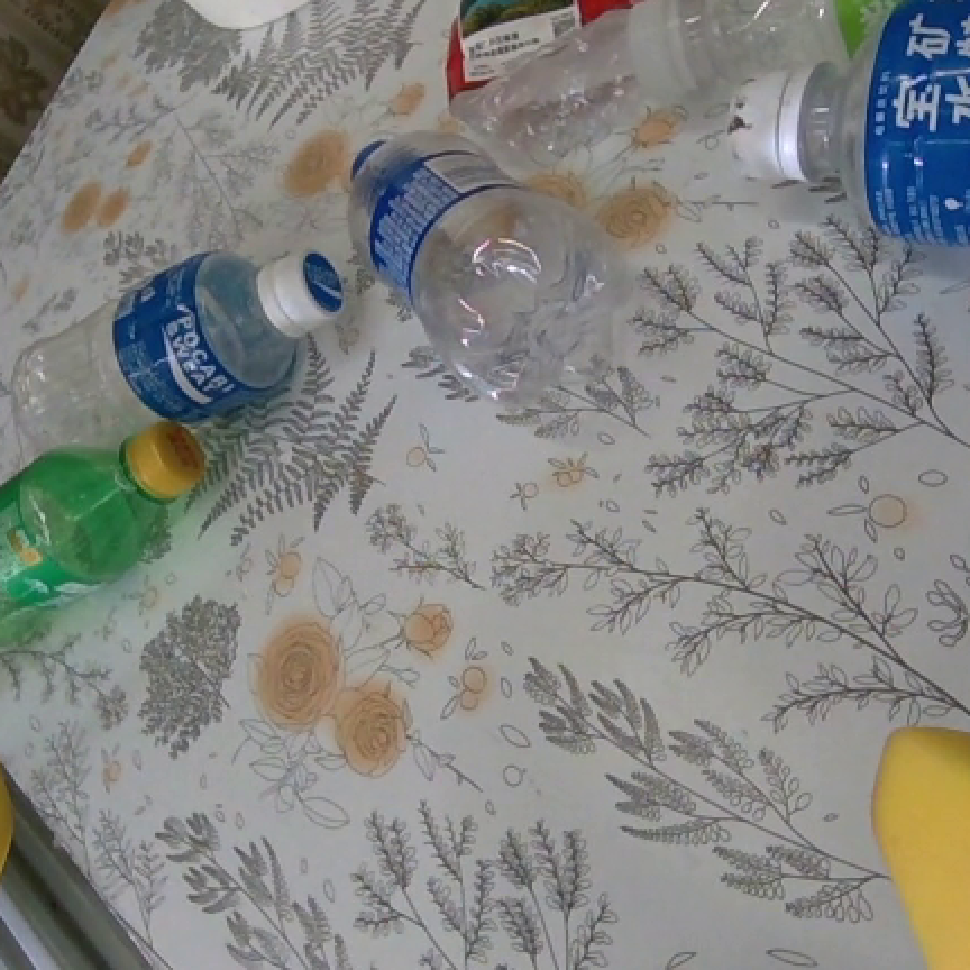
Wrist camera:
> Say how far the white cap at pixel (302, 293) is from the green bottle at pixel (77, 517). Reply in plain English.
Straight line: 13.2 centimeters.
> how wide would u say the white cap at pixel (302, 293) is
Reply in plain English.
My estimate is 3.3 centimeters.
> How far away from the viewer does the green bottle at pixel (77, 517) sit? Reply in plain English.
I'd say 36.0 centimeters.
